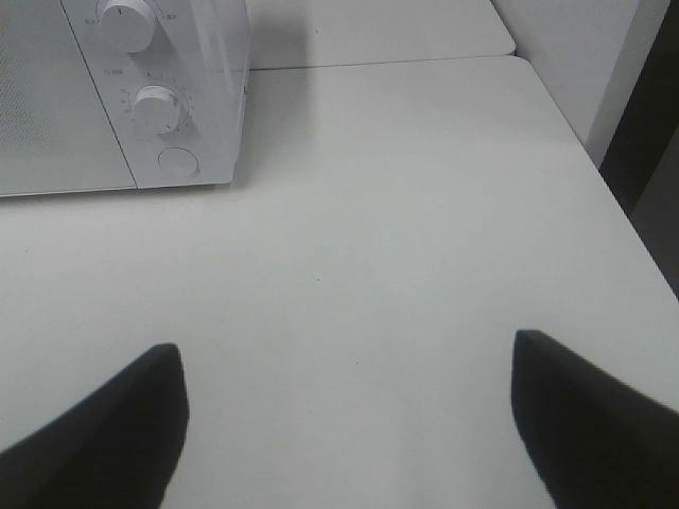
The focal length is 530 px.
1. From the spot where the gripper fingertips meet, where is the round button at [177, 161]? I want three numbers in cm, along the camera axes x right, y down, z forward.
(-15.2, -10.0, 37.9)
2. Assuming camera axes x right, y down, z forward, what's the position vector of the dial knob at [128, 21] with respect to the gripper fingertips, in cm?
(-15.3, -18.6, 26.8)
